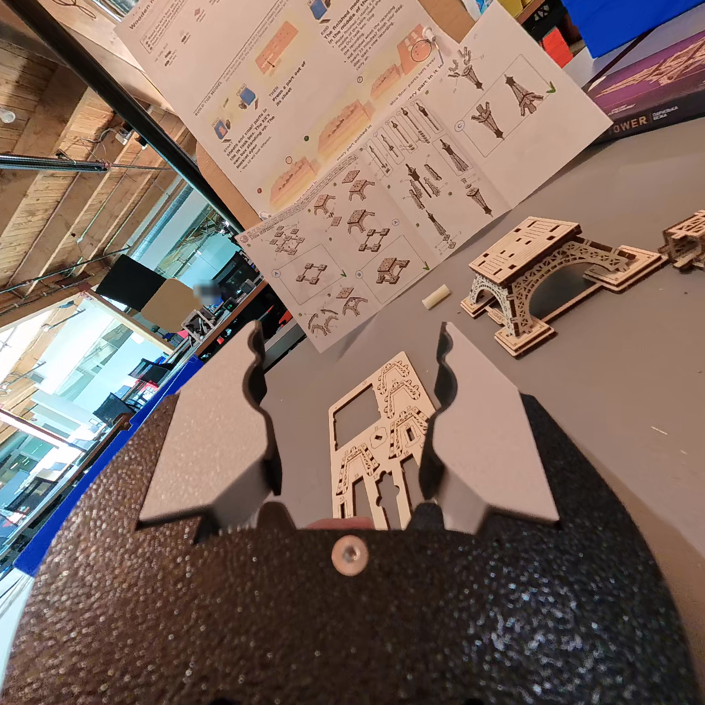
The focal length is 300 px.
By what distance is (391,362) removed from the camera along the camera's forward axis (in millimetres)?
258

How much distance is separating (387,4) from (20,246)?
6931mm

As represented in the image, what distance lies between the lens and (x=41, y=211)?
446.9 cm

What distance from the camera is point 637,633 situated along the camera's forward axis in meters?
0.045

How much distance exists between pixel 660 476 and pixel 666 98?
0.881ft

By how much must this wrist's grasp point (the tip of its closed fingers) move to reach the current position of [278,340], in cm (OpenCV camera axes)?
(-15.0, -0.9, 45.2)

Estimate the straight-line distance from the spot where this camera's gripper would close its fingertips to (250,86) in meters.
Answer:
0.410

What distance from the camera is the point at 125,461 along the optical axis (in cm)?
7.0

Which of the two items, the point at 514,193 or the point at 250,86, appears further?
the point at 250,86

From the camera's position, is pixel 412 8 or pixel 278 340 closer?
pixel 412 8

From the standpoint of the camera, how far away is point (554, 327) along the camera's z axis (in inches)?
6.65

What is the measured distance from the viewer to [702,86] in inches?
7.42

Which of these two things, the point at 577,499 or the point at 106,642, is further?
the point at 577,499

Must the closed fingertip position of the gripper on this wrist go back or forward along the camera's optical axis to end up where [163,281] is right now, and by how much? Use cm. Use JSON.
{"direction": "forward", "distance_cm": 156.7}

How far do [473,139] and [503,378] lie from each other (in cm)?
31.1

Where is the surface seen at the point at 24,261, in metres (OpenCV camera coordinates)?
(-5.530, -1.538, 4.985)

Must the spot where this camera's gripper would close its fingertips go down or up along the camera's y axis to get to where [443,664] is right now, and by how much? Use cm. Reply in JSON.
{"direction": "down", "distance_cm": 5.6}

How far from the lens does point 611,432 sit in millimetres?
118

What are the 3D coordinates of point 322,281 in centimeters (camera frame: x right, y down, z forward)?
(-3.5, -8.3, 34.7)

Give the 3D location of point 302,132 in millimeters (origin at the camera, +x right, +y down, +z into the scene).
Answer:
(-62, -273, 366)

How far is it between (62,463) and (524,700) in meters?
6.256

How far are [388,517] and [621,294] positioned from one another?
170mm

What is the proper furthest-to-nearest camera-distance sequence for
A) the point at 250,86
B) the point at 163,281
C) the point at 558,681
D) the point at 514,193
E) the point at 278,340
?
the point at 163,281 > the point at 278,340 > the point at 250,86 > the point at 514,193 > the point at 558,681

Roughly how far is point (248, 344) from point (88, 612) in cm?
7.9

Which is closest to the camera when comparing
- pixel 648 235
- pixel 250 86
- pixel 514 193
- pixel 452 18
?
pixel 648 235

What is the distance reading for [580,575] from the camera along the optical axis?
5.1 centimetres

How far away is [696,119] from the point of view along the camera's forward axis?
0.650 feet
